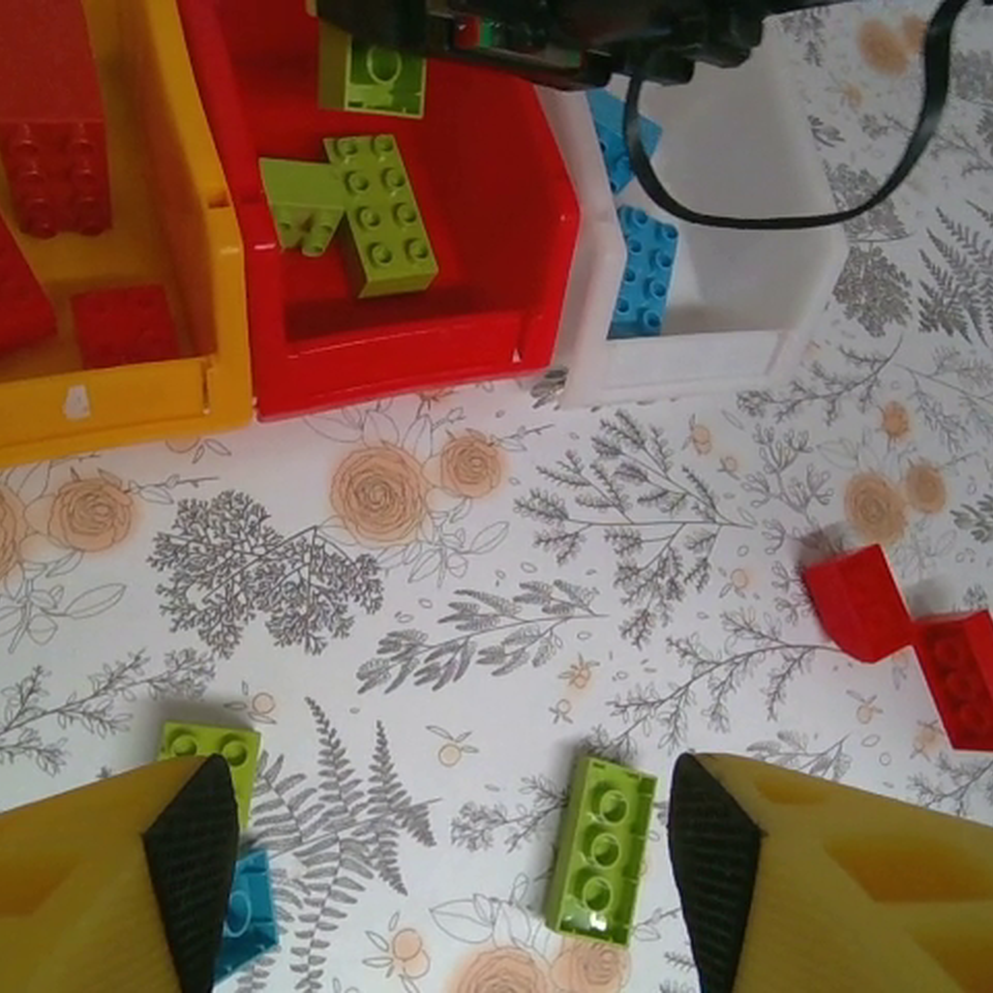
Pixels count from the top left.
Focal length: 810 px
Operator: Looking at a transparency of this image from its reverse side, is the small blue lego near 249,925 to the left or right?
Robot: Right
Operator: Would nudging the green lego near 607,816 rightward in the camera's view give it more room from the small blue lego near 249,925?
Robot: Yes
